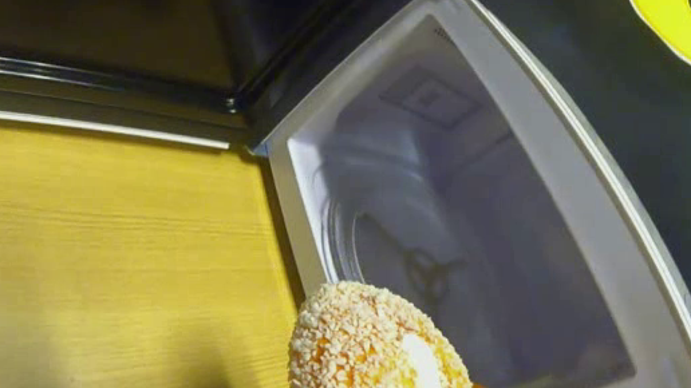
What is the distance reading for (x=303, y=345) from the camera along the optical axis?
0.12 m

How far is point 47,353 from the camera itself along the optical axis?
0.17m

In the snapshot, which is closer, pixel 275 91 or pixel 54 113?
pixel 54 113

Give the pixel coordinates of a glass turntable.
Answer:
(397, 262)

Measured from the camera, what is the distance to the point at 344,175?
1.138 feet

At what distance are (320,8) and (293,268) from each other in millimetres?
210

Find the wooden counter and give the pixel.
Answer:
(7, 262)

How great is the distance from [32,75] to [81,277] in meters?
0.14

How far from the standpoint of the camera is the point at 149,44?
0.23 m

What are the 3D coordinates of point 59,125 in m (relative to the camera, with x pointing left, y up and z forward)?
(0.197, 0.056, 0.243)

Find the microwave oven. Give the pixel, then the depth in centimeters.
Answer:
[543, 170], 18.6 centimeters

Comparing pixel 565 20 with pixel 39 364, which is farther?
pixel 565 20

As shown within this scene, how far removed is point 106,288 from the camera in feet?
0.71

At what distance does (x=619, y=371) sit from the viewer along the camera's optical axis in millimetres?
141

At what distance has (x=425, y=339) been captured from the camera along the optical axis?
0.12m

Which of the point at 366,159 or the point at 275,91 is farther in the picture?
the point at 366,159

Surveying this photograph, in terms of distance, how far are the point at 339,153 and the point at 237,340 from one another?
18.6cm

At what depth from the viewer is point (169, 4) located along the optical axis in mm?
205

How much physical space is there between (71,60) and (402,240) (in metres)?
0.29

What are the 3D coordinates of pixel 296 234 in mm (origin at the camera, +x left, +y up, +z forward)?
(35, -33, 304)
